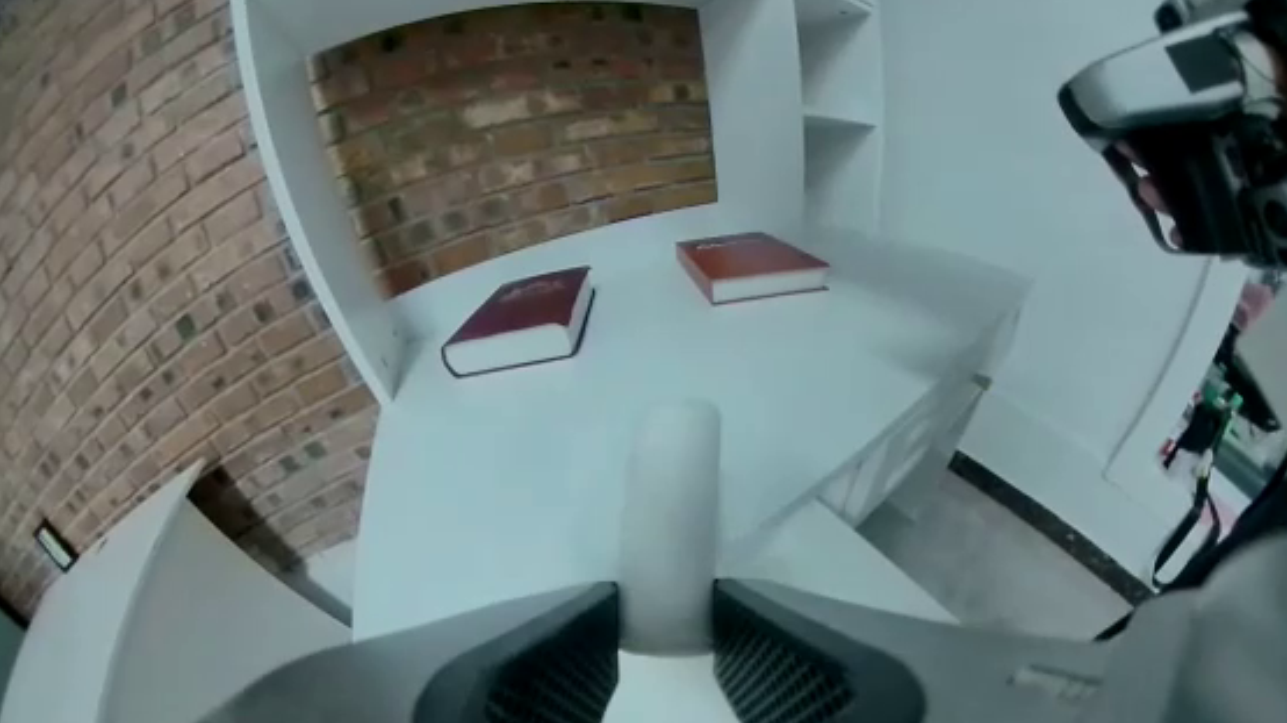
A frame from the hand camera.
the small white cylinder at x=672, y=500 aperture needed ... 3 cm
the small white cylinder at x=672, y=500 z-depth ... 12 cm
